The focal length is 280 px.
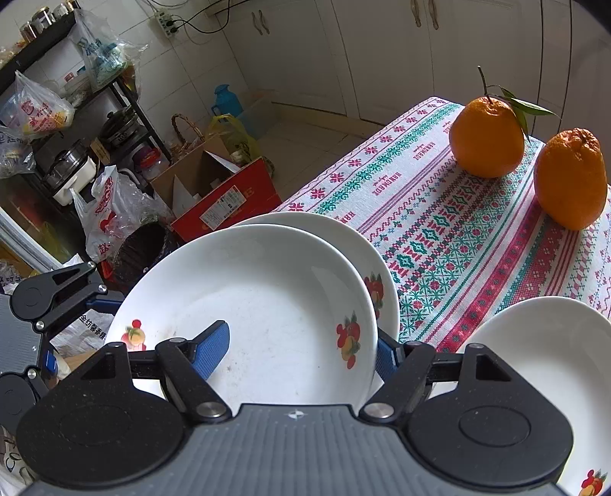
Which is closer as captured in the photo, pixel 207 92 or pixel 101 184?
pixel 101 184

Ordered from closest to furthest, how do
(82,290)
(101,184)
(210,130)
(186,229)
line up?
(82,290) → (186,229) → (101,184) → (210,130)

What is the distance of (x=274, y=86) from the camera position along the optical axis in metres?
1.406

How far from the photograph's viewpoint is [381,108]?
1.030 metres

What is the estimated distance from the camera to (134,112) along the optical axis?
107.0 cm

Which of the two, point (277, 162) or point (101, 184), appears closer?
point (101, 184)

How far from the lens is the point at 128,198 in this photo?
0.964 meters

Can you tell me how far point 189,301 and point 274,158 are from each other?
1.288 meters

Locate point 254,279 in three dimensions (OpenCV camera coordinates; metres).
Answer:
(-0.027, 0.011, 0.183)

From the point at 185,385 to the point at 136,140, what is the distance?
140.1 cm

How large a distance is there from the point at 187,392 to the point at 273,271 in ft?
0.393

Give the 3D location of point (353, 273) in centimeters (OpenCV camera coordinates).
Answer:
(2.9, 0.5, 13.9)

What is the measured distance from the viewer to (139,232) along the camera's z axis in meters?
0.889

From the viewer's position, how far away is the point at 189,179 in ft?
3.101

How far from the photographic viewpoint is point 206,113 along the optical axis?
1.486 metres

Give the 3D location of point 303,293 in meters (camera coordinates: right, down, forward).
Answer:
(0.005, 0.018, 0.165)

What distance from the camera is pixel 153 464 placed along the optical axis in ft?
0.122

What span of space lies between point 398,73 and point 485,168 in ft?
2.877

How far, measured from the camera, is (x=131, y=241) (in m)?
0.886

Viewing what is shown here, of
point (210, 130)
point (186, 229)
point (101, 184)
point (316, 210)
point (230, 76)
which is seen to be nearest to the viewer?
point (316, 210)

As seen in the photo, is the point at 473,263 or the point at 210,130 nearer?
the point at 473,263

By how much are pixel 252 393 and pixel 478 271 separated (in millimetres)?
183

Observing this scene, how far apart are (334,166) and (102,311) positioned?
27.0 centimetres
